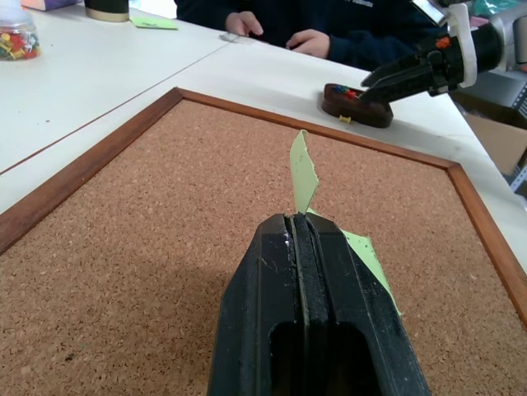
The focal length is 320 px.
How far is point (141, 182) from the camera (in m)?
0.205
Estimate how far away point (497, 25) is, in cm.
29.9
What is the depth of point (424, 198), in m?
0.258
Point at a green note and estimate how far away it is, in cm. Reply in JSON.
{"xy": [140, 21], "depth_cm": 54.6}
